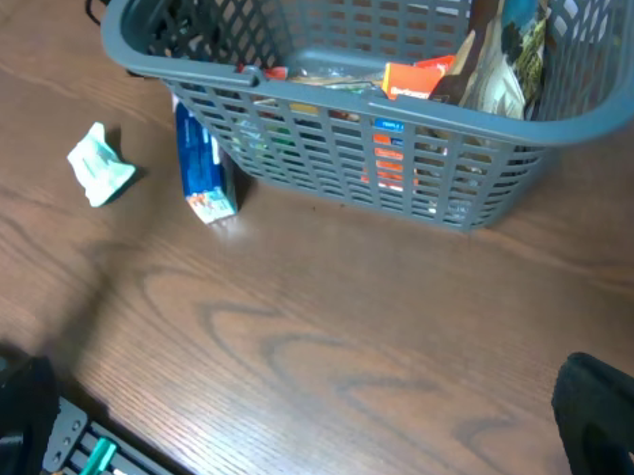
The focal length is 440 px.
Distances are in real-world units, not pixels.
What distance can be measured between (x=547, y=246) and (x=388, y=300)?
200mm

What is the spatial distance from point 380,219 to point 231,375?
0.878 feet

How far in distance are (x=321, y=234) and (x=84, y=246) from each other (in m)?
0.343

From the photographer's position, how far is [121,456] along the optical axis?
0.495 metres

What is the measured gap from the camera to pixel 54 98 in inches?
29.73

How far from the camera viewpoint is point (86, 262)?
61.8 centimetres

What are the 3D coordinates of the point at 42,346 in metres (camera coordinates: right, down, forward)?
(-0.365, 0.145, 0.580)

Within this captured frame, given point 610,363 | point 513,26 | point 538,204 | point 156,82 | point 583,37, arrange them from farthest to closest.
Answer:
1. point 156,82
2. point 538,204
3. point 610,363
4. point 513,26
5. point 583,37

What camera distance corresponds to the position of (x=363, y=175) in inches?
18.44

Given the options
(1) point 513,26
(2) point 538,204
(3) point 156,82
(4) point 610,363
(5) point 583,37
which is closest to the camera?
(5) point 583,37

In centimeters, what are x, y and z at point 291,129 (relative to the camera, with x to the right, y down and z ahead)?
(-2.4, -10.1, 41.3)

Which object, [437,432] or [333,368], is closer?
[437,432]

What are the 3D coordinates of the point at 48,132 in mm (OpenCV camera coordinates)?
(-450, -176, 726)

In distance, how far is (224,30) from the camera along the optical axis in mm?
517

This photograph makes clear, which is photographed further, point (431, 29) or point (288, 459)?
point (431, 29)

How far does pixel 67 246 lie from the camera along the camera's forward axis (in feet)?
2.077

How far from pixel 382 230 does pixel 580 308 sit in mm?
241

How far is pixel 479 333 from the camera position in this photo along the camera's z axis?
1.640 ft

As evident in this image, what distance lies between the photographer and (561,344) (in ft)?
1.582

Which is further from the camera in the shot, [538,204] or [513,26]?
[538,204]

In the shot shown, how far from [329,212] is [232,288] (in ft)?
0.526

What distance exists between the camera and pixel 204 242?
0.600 meters

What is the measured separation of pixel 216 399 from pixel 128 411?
0.368 feet
